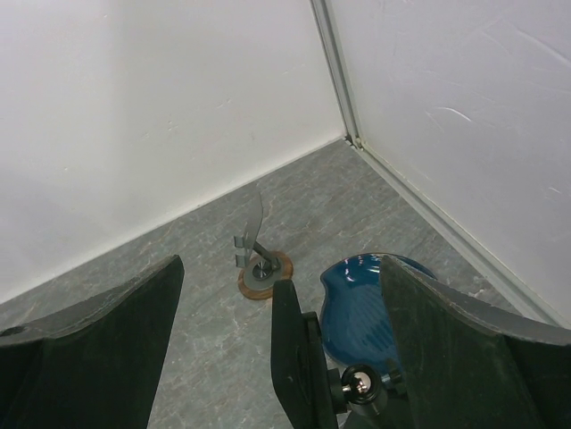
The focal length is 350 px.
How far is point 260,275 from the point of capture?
55.6 centimetres

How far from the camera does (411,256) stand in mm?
495

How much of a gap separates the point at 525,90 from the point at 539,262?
0.670 ft

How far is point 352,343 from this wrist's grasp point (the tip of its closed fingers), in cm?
31.0

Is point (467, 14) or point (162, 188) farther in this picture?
point (162, 188)

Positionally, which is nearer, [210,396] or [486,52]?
[486,52]

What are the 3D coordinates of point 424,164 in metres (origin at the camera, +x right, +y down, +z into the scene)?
(0.231, -0.083, 0.571)

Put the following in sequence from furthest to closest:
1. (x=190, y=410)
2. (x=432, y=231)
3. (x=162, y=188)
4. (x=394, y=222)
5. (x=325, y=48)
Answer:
(x=162, y=188)
(x=325, y=48)
(x=394, y=222)
(x=432, y=231)
(x=190, y=410)

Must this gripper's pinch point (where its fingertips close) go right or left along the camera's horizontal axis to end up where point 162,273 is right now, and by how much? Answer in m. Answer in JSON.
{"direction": "left", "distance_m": 0.042}

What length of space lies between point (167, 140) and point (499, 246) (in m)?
0.62

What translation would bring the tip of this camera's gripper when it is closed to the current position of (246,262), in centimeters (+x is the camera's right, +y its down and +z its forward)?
(-5.1, 4.6, 35.1)

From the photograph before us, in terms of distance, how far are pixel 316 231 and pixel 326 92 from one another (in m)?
0.34

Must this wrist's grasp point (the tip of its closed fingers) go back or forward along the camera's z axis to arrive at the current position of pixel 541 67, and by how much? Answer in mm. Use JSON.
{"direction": "forward", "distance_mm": 142}

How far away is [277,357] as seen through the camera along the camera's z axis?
0.19 meters

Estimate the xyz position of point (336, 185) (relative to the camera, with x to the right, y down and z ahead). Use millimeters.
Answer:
(102, -58, 671)

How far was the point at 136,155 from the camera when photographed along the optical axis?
2.374 feet

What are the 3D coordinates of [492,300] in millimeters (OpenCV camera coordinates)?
(247, 101, 410)

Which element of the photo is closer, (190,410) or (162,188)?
(190,410)

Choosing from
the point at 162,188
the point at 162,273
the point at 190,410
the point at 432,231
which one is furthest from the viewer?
the point at 162,188

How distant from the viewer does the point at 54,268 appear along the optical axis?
2.656 ft

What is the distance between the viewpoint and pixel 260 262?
57.2 centimetres

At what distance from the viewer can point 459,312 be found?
0.09 metres

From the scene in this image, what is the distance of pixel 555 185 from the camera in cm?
33.1

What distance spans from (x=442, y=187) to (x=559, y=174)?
0.22 m

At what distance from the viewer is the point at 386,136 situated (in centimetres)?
66.3

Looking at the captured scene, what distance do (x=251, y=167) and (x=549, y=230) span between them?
582 millimetres
